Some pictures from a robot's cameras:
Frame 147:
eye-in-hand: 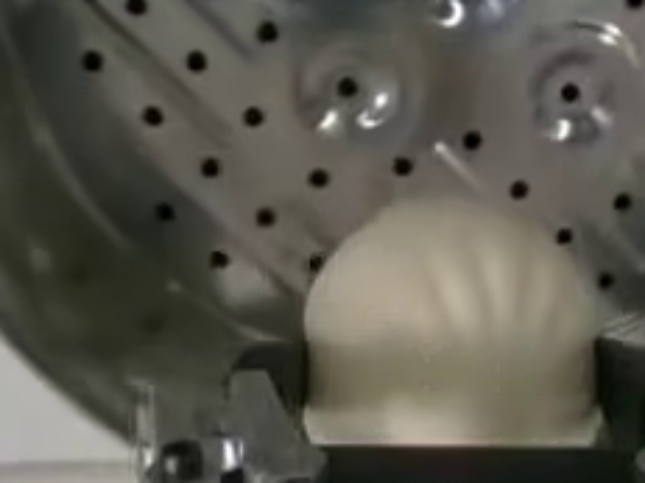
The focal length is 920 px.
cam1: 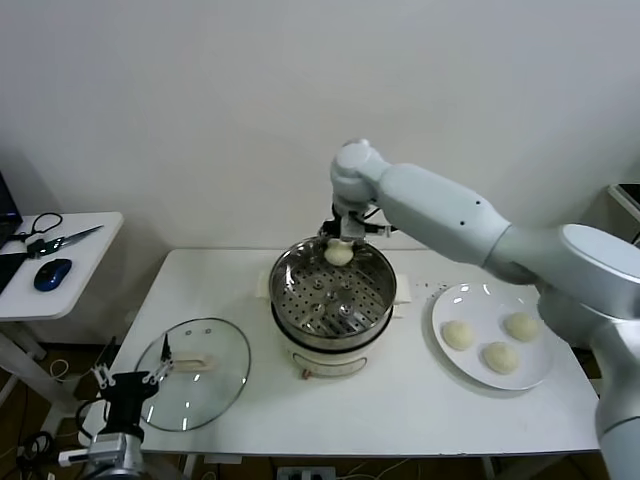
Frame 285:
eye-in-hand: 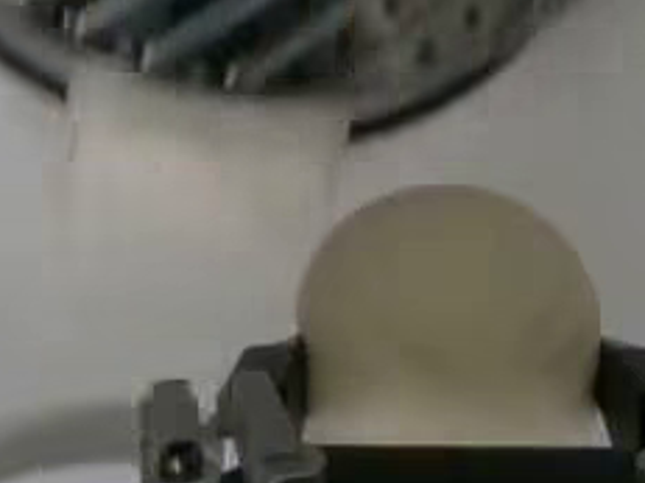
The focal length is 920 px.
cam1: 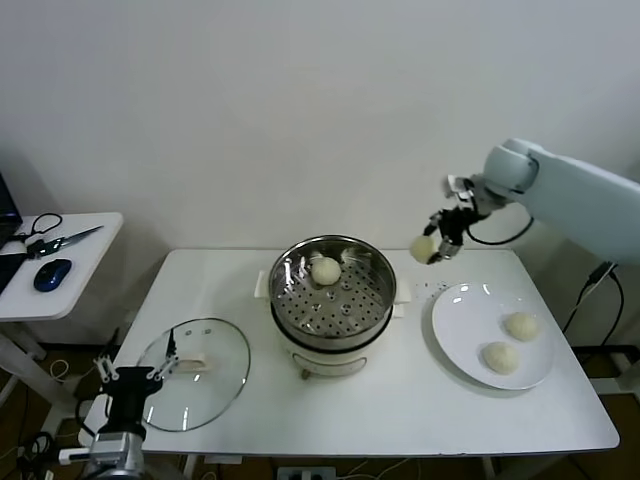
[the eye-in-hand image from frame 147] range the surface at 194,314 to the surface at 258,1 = 10 cm
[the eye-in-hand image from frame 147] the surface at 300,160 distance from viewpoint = 29 cm
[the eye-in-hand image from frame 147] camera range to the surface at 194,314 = 30 cm
